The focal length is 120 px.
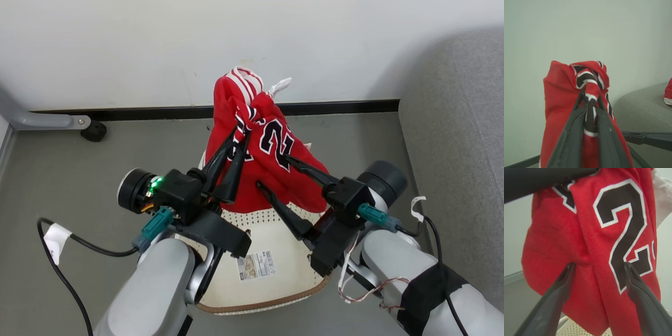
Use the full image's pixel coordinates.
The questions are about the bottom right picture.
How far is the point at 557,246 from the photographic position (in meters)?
0.124

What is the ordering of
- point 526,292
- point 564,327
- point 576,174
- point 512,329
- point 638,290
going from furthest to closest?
point 526,292 > point 512,329 > point 564,327 > point 576,174 > point 638,290

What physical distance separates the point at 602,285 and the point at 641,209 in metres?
0.084

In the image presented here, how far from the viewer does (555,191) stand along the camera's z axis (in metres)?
0.114

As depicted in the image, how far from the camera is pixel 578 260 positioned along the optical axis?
120mm

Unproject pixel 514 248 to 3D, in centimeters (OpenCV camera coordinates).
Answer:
(-41.3, -1.7, 74.5)

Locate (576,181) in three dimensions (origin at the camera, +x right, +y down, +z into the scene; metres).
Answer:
(-0.009, -0.061, 0.112)

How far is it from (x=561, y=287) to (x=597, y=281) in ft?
0.142

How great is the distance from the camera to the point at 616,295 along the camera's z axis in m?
0.117

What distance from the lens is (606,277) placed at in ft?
0.381

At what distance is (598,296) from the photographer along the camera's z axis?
0.403ft

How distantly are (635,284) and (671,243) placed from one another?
19.45 inches

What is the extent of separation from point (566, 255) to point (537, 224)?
3.9cm

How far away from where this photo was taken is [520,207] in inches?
27.36

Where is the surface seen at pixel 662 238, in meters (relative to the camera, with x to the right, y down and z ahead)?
(0.319, -0.059, 0.491)

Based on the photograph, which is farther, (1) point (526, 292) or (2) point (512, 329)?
(1) point (526, 292)

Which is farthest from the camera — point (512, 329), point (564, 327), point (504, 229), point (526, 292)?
point (526, 292)

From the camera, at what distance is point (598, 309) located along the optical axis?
0.122 metres

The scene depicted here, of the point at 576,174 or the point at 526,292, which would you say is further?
the point at 526,292

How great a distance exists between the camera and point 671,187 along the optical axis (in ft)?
0.421

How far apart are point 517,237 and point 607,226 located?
2.433 feet

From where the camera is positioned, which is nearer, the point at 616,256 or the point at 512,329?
the point at 616,256

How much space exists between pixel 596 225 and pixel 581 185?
35 mm
